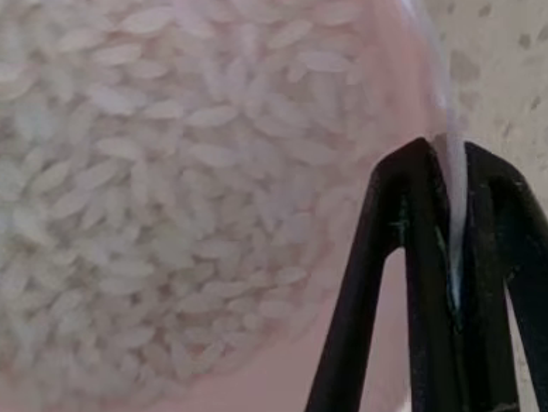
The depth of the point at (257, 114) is 15.9 cm.
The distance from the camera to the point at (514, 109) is 17.4 cm.
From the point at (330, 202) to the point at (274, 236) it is 1.3 cm.
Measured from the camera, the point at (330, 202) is 16.3 cm away.
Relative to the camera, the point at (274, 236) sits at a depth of 16.8 cm.
